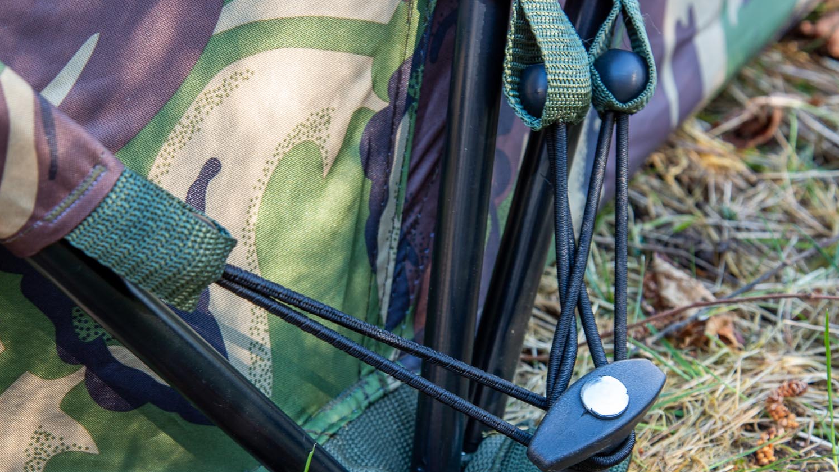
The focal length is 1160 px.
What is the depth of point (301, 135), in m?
0.496
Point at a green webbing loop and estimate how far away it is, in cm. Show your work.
Pixel: (154, 240)
Opposite edges: (91, 210), (221, 275)
Size in the image = √((221 − 91)² + (275 − 210)²) = 145 px
Actual size ≈ 5.0 cm
Distance from the camera = focal length × actual size ÷ size in the image = 1160 × 5.0 ÷ 145 = 40.0 cm
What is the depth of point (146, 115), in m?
0.460
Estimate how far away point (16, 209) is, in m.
0.383
